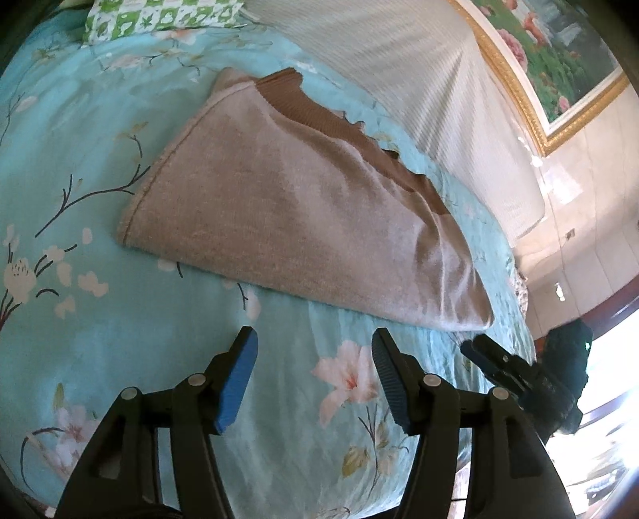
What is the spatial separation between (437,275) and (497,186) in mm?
667

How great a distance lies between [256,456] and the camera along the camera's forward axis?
0.088 m

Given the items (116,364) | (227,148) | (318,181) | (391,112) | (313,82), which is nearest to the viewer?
(116,364)

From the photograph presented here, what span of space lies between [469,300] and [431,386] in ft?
0.955

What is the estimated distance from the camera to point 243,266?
0.128 m

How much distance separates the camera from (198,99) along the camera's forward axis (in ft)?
0.512

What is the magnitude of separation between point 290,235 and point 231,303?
0.197ft

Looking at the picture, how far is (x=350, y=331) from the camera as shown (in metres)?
0.161

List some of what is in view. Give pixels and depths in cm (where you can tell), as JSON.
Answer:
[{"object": "striped white pillow", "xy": [399, 72], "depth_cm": 40.3}, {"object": "beige knit garment", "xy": [287, 223], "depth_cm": 15.6}, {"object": "gold-framed painting", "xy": [551, 56]}, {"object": "turquoise floral bedsheet", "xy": [120, 319], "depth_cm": 7.9}, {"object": "brown ribbed band", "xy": [339, 127]}]

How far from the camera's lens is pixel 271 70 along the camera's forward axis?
10.33 inches

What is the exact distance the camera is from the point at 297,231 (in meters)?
0.157

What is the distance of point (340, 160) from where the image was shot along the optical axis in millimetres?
220

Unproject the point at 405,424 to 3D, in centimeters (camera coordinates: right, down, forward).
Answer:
(2.8, 4.9, 6.5)

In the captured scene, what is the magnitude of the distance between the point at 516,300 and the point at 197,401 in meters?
0.865

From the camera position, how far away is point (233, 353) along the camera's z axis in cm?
8.8

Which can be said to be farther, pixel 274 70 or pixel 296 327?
pixel 274 70

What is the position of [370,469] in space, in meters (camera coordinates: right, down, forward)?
(0.034, 0.126, 0.118)

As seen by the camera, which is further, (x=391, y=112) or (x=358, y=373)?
(x=391, y=112)
